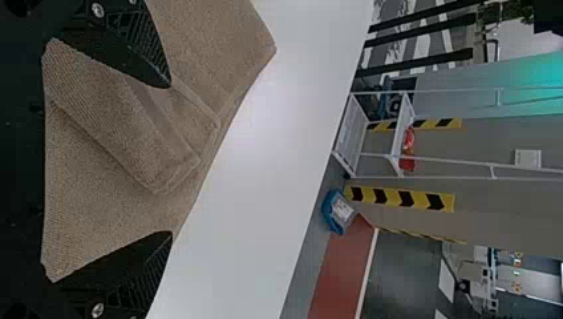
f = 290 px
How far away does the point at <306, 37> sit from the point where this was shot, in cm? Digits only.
52.6
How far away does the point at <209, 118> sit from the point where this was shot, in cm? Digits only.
33.2
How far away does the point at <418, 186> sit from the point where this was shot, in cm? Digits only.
204.5
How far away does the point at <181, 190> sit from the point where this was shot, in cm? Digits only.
31.5
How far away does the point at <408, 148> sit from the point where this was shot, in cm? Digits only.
202.7
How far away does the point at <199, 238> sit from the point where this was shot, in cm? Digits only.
35.5
